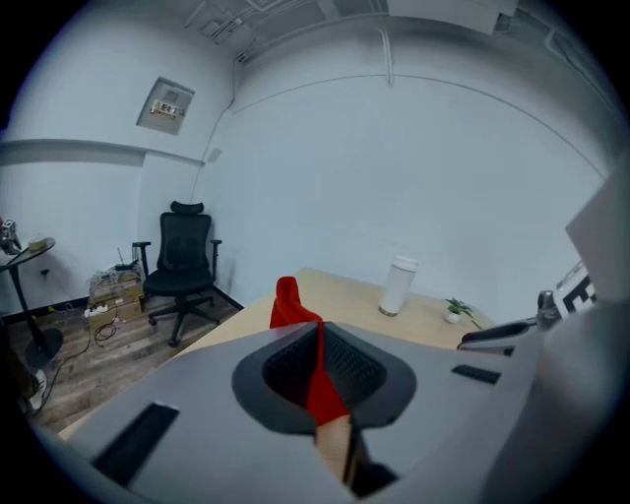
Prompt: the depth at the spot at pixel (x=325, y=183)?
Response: The depth is 87.8 centimetres.

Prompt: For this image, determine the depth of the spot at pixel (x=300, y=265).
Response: 101.6 centimetres or so.

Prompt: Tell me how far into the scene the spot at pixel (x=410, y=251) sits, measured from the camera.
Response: About 72.3 centimetres from the camera.

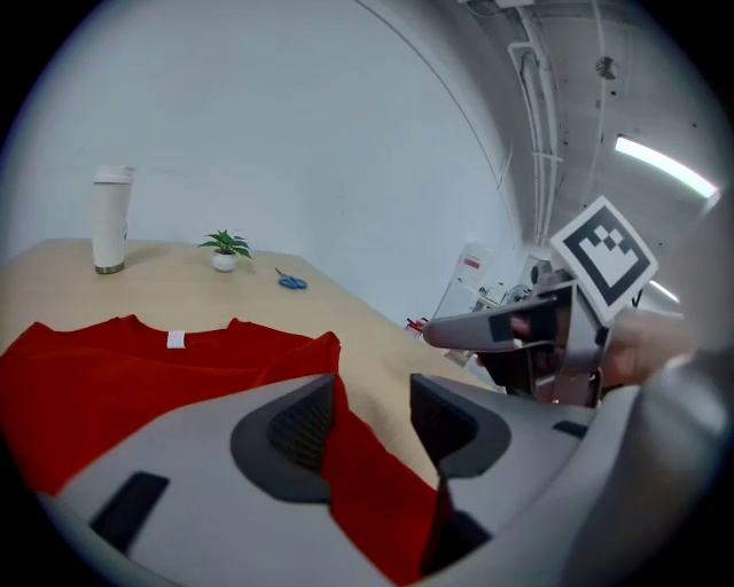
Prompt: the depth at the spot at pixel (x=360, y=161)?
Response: The depth is 68.5 centimetres.

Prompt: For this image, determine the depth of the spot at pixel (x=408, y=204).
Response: 97.1 centimetres or so.

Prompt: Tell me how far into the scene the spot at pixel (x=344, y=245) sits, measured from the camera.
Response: About 84.8 centimetres from the camera.

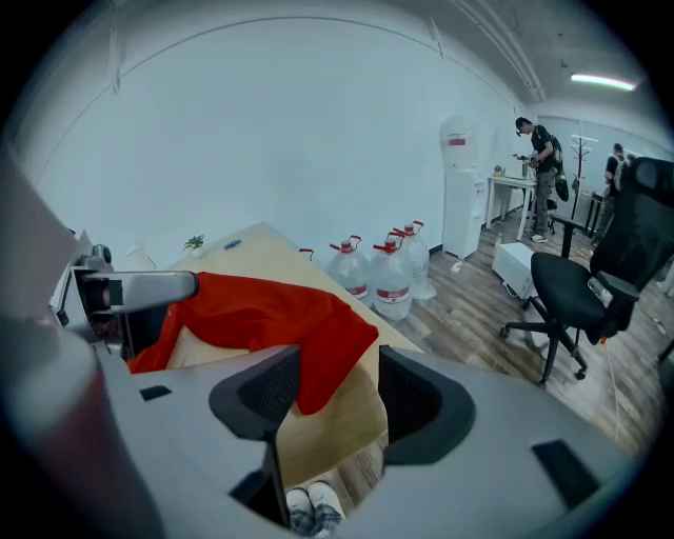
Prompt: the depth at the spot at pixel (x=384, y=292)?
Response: The depth is 91.0 centimetres.

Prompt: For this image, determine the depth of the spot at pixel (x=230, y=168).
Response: 67.4 centimetres or so.

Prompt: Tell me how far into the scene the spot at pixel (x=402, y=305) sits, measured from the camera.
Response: About 95.4 centimetres from the camera.

